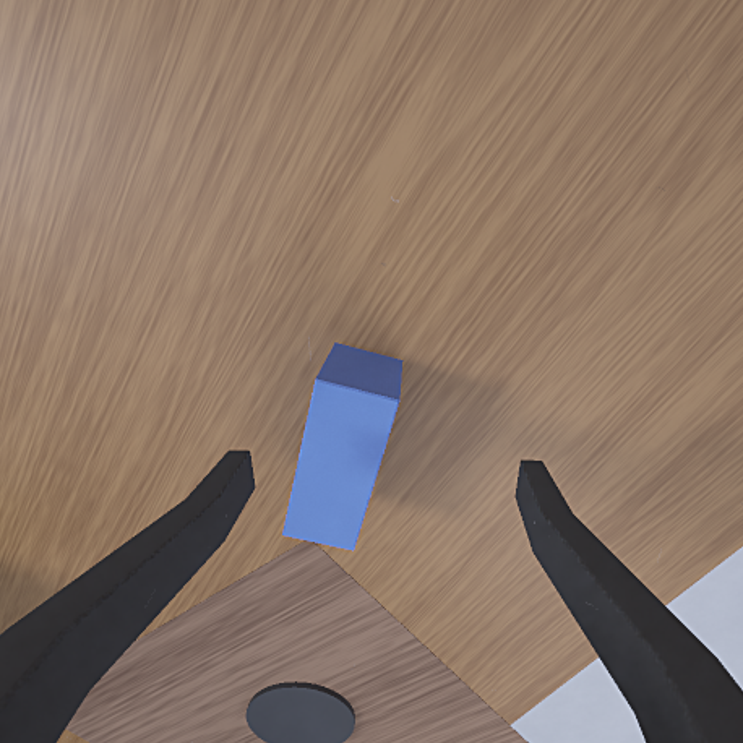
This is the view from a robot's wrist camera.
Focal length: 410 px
Along the gripper frame's vertical axis, how far is the coaster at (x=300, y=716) from where the gripper points?
Move 11.8 inches down.
From the wrist camera, does the box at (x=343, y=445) show up left or right of the gripper?
Left.
Relative to the gripper, is the coaster on the left? (Y/N)
Y
